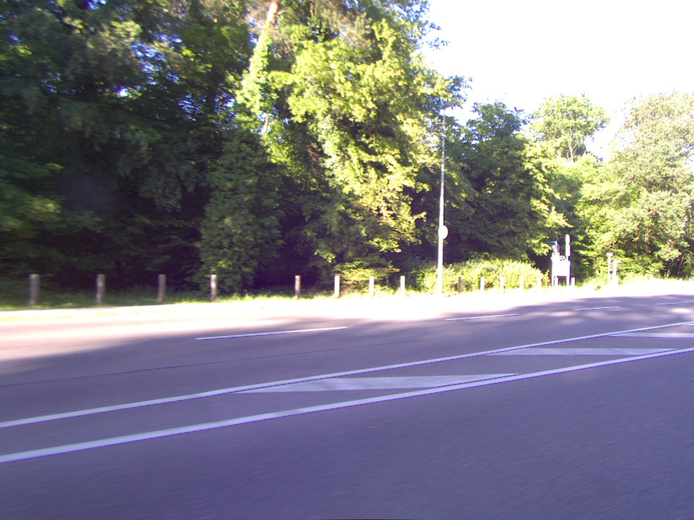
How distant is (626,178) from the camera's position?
34816mm

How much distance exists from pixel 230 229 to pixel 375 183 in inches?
260

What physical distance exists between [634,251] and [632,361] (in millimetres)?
40023

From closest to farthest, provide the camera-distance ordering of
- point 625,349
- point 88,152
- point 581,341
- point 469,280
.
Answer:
point 625,349, point 581,341, point 88,152, point 469,280

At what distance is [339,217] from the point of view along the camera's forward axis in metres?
19.9

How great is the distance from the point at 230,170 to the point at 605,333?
1379cm

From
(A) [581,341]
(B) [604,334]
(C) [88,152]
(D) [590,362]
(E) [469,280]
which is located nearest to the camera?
(D) [590,362]

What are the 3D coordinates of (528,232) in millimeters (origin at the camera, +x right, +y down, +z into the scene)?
(13638, -2030, 31358)

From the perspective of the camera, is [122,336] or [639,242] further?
[639,242]

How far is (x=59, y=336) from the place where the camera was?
24.5 ft

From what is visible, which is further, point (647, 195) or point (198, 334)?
point (647, 195)

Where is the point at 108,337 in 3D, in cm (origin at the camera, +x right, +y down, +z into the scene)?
(-407, 128, 757)

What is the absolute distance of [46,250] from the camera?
15.1 metres

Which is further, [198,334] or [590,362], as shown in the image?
[198,334]

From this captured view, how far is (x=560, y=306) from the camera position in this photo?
14126mm

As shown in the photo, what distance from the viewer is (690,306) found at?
1518 centimetres

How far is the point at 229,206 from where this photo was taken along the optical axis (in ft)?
54.3

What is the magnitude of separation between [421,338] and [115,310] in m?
8.24

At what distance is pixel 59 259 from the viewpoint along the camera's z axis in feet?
51.0

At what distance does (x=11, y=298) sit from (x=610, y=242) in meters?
39.9

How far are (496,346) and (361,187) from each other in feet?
41.9

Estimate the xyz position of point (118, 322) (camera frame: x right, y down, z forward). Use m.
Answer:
(-4.62, 1.22, 8.94)

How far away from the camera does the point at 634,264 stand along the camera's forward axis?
122ft
